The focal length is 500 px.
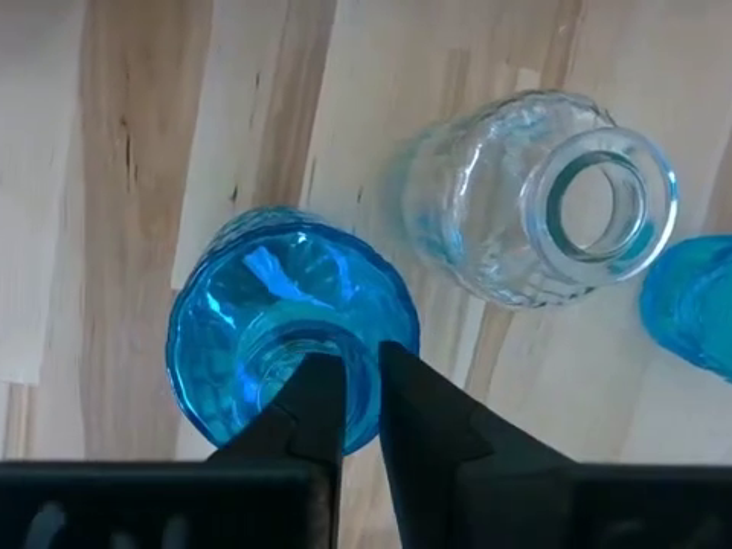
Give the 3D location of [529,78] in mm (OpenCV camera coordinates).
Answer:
(62, -75, 196)

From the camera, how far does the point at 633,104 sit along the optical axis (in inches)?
8.20

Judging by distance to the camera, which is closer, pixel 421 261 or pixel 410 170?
pixel 410 170

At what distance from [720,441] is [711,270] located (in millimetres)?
107

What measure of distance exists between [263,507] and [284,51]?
0.560 ft

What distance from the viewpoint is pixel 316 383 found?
82 mm

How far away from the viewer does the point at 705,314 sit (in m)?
0.204

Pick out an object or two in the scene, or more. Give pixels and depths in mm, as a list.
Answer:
- ribbed blue vase [287, 328]: 105 mm

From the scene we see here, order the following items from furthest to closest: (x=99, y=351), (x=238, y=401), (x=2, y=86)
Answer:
(x=99, y=351), (x=2, y=86), (x=238, y=401)

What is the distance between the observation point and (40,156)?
163 millimetres

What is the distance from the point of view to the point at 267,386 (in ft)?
0.334

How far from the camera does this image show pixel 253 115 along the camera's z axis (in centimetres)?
17.6

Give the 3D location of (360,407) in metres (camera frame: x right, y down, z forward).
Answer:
(-0.001, 0.028, 0.103)

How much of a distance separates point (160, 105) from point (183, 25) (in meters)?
0.028

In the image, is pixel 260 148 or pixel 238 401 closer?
pixel 238 401

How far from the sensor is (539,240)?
4.45 inches

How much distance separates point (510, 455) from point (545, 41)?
0.591ft

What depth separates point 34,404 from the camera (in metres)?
0.179
